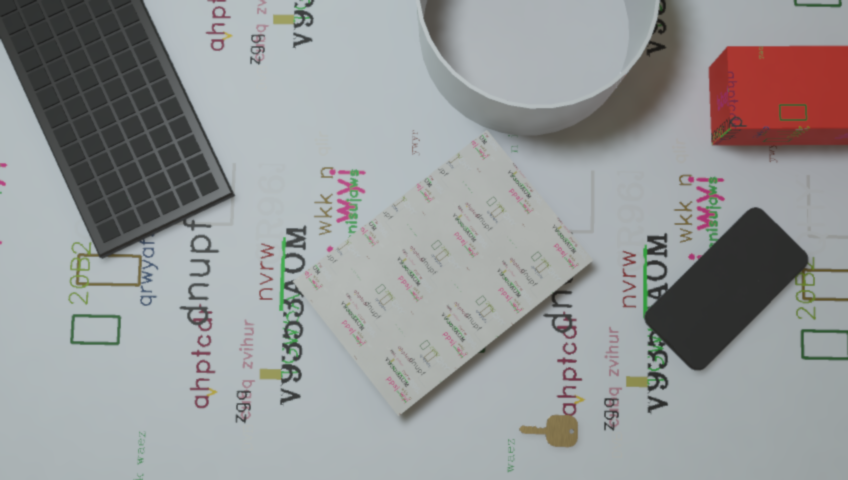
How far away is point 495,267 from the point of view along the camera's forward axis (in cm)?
103.8

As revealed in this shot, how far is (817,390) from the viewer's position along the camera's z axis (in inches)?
41.27

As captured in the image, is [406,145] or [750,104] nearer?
[750,104]

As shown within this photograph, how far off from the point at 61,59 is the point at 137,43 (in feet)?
0.225

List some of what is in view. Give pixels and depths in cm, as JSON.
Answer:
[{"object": "key", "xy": [556, 430], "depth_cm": 104.0}, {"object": "keyboard", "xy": [113, 116], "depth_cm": 106.1}]

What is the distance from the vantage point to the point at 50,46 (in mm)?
1069

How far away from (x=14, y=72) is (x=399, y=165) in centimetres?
36.0

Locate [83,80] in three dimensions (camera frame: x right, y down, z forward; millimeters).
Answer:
(-304, -142, 1065)

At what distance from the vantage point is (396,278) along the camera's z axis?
1.037 m

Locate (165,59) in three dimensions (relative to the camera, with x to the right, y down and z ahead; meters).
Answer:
(-0.232, -0.162, 1.071)

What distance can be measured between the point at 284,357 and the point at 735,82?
455mm

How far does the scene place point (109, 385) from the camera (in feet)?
3.435

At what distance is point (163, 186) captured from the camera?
1.053 meters

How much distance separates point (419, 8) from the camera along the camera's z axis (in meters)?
0.973

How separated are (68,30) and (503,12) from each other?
1.288 feet

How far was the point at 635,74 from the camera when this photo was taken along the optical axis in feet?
3.559
